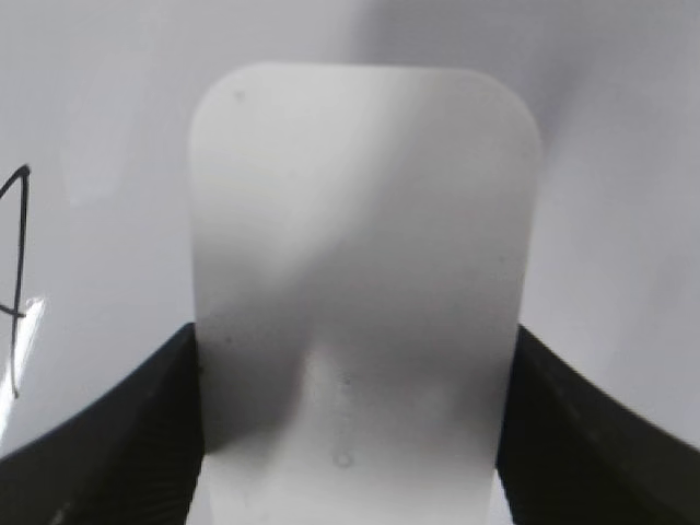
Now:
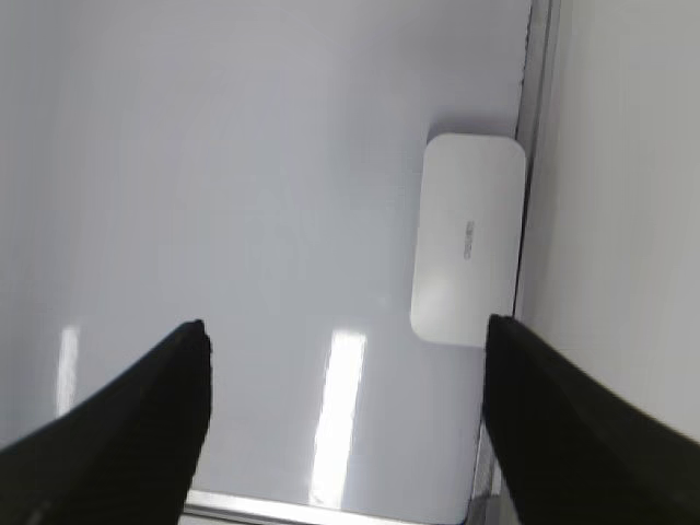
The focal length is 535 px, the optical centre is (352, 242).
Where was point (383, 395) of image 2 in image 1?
out of view
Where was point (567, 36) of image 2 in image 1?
out of view
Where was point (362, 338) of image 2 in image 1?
out of view
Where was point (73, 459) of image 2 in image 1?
on the gripper
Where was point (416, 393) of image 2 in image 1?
out of view
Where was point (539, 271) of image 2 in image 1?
out of view
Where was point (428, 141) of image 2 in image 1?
out of view
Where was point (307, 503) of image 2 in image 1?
out of view
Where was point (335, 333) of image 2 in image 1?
out of view
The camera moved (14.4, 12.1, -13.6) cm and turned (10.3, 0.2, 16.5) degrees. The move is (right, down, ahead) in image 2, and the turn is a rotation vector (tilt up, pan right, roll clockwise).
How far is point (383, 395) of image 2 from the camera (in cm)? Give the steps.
In image 1: out of view, so can't triangulate
Depth ~ 35.6 cm
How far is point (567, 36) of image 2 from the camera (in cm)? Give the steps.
In image 1: out of view, so can't triangulate
Depth ~ 34.6 cm
